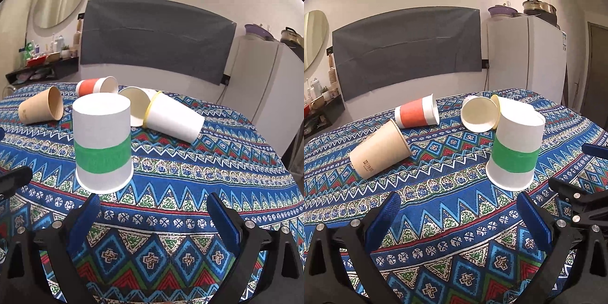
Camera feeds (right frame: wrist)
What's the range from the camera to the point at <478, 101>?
0.257 m
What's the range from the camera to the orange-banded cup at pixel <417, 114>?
0.282 m
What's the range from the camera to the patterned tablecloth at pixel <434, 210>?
0.157 m
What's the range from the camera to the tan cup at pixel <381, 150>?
0.180 m
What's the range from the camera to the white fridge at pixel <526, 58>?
0.699 m
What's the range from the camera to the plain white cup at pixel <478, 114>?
0.281 m
